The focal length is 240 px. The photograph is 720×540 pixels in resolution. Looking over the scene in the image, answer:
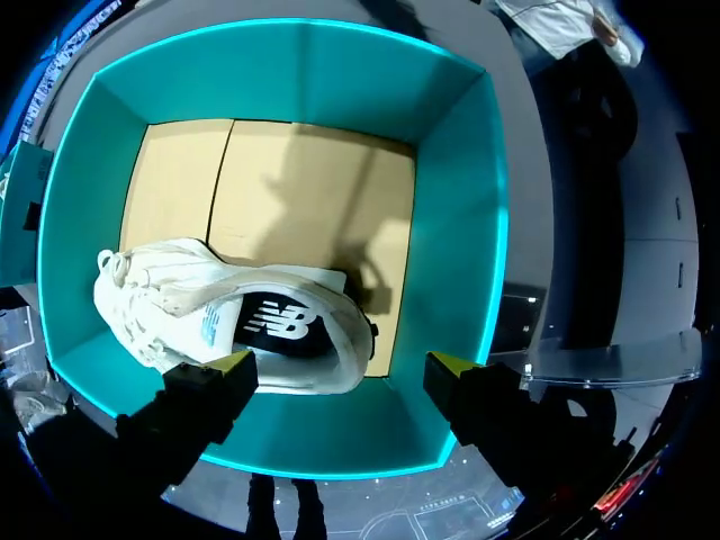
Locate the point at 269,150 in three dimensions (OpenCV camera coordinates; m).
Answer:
(-0.088, -0.127, 0.220)

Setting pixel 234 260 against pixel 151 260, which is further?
pixel 234 260

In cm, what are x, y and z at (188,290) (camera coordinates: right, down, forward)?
(-10.5, 1.4, 12.6)

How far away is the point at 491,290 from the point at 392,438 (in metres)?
0.14

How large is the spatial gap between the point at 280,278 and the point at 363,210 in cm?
12.7

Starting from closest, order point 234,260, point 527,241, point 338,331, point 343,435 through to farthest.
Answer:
point 338,331 < point 343,435 < point 234,260 < point 527,241

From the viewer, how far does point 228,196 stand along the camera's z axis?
0.21m

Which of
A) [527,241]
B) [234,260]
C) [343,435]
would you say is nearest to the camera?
[343,435]

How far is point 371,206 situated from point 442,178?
8.1 centimetres

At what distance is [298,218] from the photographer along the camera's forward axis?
229mm

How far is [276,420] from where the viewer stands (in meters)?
0.16

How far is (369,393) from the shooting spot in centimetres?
21.9

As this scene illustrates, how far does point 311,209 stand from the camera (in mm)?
231

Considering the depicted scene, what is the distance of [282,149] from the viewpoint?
0.728 ft

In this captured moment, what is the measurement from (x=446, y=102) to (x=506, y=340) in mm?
318

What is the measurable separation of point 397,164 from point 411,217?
62 millimetres

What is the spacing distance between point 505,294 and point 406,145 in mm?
237

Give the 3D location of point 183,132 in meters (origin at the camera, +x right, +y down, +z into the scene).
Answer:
(-0.203, -0.165, 0.196)

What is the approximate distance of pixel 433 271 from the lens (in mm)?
191

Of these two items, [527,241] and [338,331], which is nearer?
[338,331]

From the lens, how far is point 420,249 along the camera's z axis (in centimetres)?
22.1

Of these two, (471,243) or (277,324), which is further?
(277,324)

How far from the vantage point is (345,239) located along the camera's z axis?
9.38 inches
